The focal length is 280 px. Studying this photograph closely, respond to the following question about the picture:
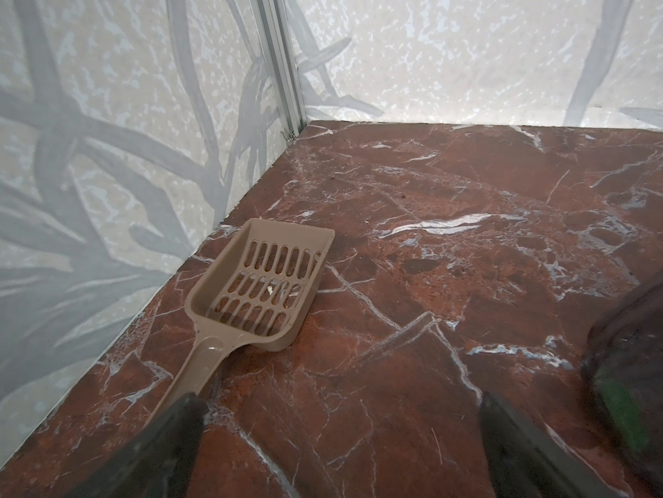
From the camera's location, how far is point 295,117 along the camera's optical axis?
458mm

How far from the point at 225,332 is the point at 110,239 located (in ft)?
0.57

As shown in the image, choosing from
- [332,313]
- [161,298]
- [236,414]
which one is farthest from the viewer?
[161,298]

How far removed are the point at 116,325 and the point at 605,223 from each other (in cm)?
44.7

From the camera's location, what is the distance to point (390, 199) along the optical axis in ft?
0.93

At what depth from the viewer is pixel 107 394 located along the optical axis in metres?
0.20

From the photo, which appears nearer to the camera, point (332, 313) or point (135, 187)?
point (332, 313)

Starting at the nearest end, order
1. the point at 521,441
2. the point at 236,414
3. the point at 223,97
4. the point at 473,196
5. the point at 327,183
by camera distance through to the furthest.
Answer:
the point at 521,441
the point at 236,414
the point at 473,196
the point at 327,183
the point at 223,97

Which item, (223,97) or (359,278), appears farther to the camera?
(223,97)

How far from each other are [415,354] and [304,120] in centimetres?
40.3

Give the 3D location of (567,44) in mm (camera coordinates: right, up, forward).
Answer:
(263, 213, 305)

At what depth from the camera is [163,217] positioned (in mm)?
315

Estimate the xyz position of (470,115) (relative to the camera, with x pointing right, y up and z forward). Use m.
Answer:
(0.194, 0.173, 0.387)

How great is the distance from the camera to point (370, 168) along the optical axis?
328mm

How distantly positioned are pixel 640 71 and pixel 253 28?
46.1cm

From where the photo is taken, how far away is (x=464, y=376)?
164 millimetres

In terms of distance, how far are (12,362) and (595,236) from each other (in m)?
0.46

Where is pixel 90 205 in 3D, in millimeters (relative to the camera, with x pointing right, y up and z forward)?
(-211, 36, 253)

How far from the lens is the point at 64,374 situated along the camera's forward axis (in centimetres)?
25.5

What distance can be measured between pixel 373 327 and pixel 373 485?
3.17 inches

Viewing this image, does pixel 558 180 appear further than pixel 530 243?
Yes

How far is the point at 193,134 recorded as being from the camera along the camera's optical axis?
0.33m

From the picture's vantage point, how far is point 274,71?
1.379 feet
